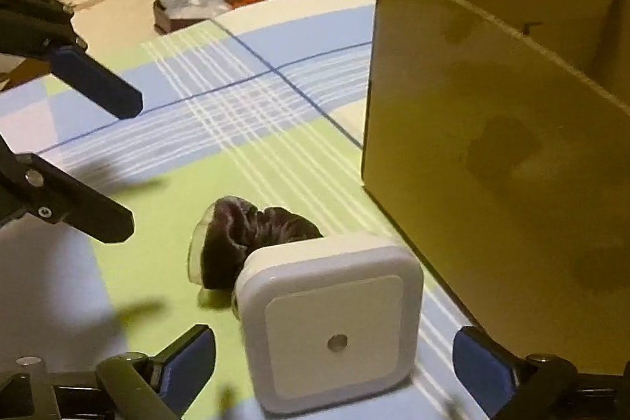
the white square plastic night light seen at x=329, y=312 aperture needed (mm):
60
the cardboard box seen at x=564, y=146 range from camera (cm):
12.2
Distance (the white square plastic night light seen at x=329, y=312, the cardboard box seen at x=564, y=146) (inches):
3.5
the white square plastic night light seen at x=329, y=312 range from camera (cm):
14.6
